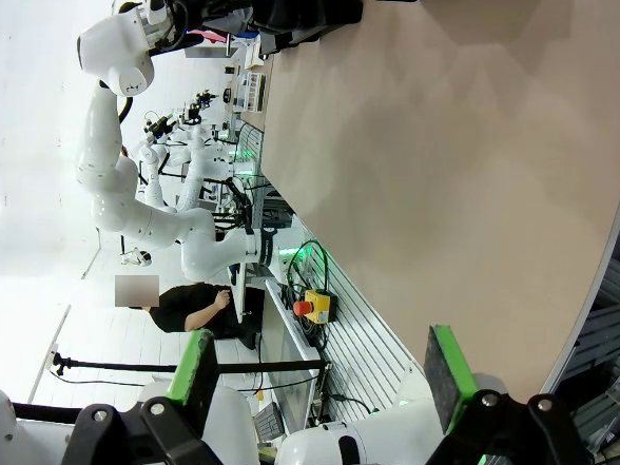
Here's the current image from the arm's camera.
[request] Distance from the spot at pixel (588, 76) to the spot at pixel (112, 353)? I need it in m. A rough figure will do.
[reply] 3.46
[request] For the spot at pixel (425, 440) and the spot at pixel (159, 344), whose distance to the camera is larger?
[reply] spot at pixel (159, 344)
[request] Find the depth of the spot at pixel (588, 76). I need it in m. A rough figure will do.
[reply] 0.21
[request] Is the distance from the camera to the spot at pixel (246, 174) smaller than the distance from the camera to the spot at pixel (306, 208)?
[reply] No.
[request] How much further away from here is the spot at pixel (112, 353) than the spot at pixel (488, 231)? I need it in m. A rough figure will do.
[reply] 2.55
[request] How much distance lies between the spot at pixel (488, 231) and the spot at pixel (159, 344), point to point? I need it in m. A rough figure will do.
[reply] 3.27
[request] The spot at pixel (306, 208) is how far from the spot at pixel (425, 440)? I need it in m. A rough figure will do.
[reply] 0.51
